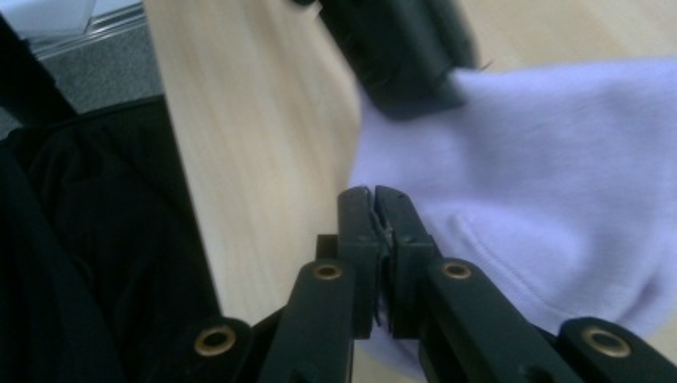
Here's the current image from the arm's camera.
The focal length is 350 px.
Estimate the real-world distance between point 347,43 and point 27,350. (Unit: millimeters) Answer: 236
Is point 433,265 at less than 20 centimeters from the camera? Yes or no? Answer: yes
